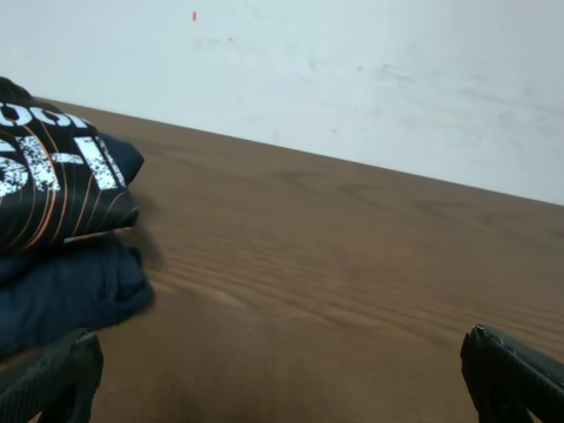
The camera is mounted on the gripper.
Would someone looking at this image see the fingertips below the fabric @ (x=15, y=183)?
Yes.
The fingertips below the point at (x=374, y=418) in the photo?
No.
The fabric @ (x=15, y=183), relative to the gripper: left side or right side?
The lateral correction needed for the fabric @ (x=15, y=183) is to the left.
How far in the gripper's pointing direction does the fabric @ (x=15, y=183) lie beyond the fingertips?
Along the tool axis, the fabric @ (x=15, y=183) sits beyond the tool tip by 5.0 in.
